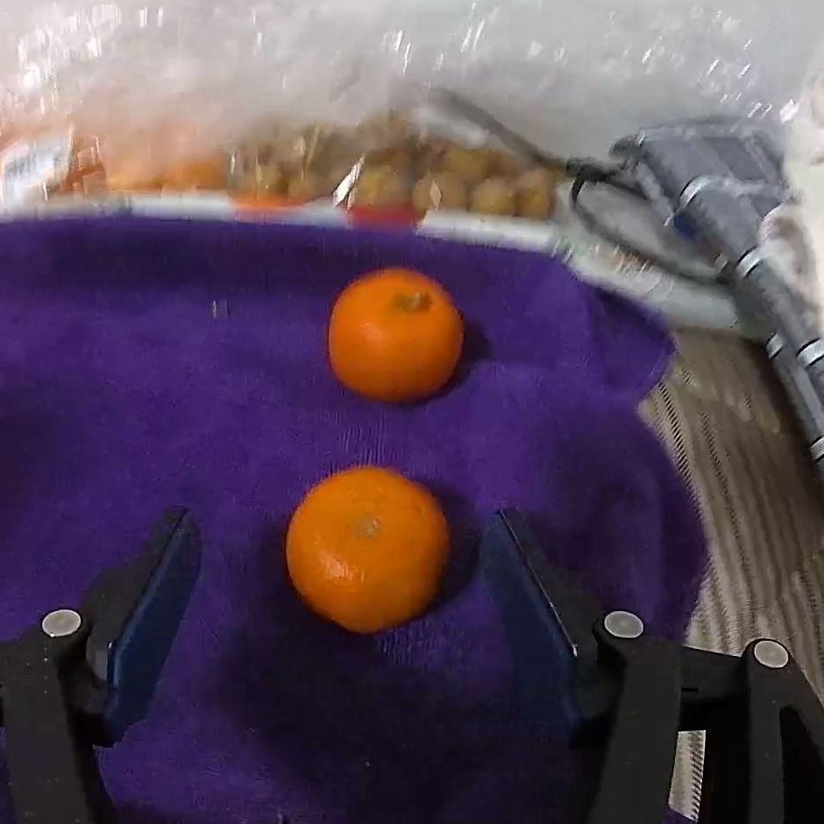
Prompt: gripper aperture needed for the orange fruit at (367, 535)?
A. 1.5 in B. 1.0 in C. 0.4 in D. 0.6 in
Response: A

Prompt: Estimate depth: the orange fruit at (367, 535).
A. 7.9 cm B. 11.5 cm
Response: B

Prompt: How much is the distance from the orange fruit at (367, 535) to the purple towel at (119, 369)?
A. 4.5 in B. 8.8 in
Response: A

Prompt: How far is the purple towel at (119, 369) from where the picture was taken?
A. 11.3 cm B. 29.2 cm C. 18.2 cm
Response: C

